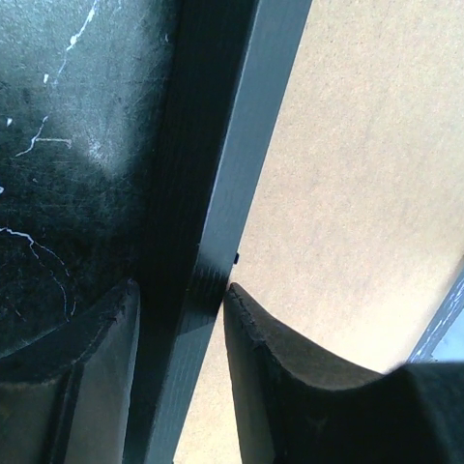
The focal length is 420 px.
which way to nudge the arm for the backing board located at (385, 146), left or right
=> right
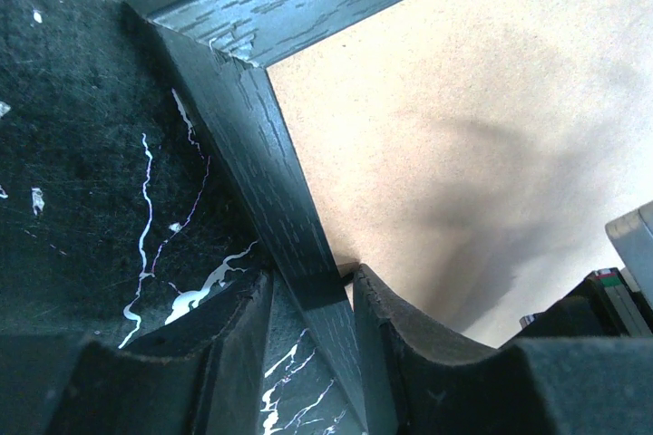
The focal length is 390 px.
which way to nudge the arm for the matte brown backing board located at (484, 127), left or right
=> right
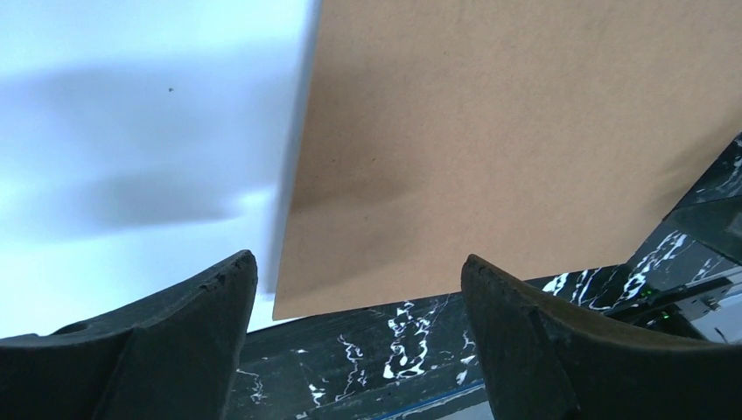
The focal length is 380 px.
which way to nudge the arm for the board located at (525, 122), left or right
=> right
